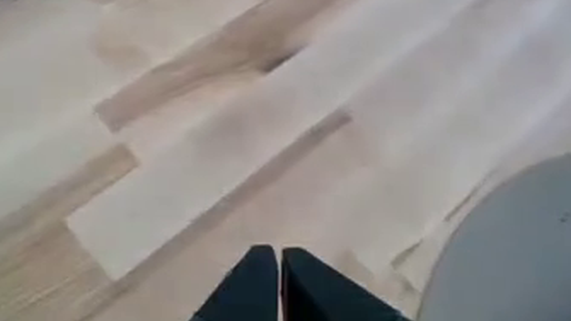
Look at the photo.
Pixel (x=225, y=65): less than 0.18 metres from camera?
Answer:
No.
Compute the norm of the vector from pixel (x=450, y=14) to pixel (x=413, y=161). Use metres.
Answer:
Approx. 0.132 metres.
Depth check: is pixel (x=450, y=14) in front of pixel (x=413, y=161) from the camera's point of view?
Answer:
No.
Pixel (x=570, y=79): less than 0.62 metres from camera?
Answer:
Yes.
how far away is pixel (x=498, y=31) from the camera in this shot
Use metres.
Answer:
Approx. 0.422 metres.
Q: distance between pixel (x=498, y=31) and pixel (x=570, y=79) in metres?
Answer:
Approx. 0.061 metres.
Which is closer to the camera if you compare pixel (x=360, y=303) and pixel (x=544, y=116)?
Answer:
Pixel (x=360, y=303).
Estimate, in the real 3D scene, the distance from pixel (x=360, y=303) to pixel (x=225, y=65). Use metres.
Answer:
Approx. 0.283 metres.
